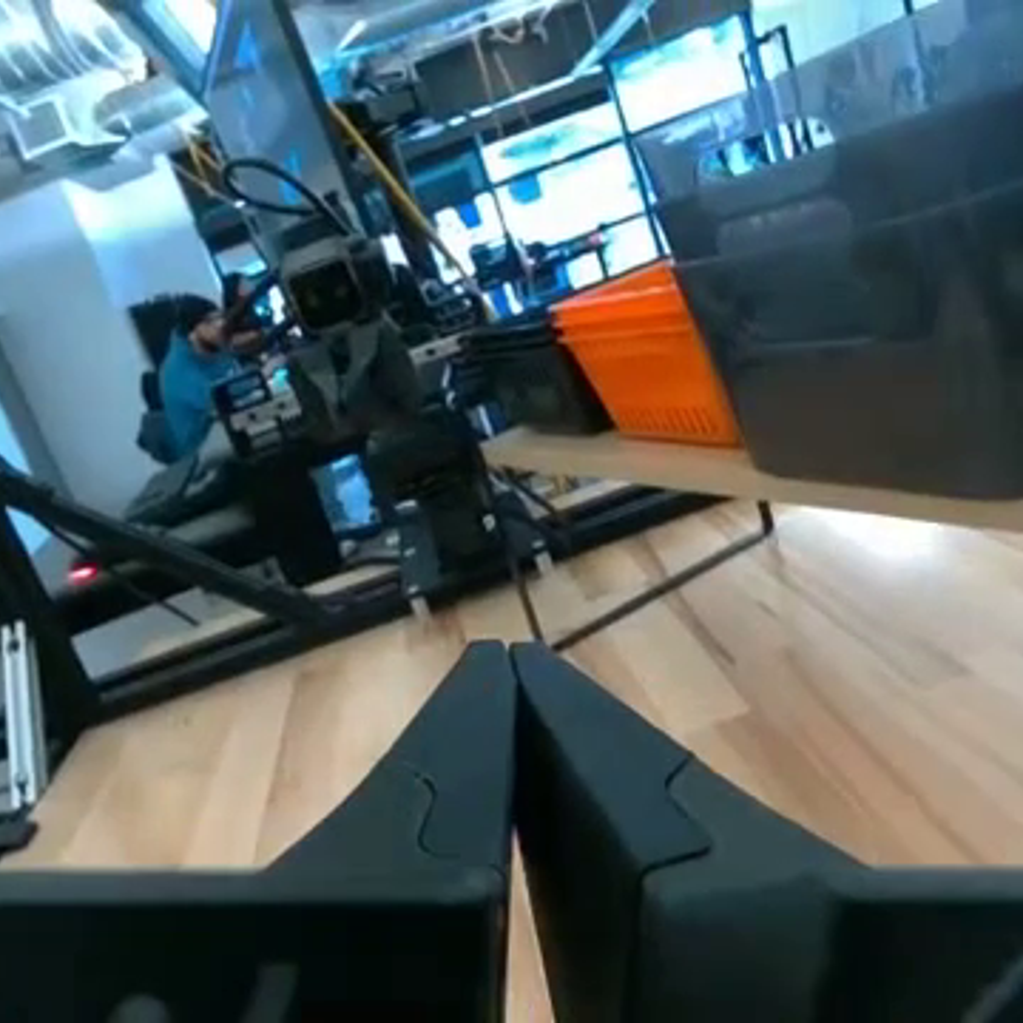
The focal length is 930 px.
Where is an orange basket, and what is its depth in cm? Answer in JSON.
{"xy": [629, 336], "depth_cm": 39.7}
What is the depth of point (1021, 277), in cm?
22.0
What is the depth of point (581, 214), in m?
4.589
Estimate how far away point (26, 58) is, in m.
3.656
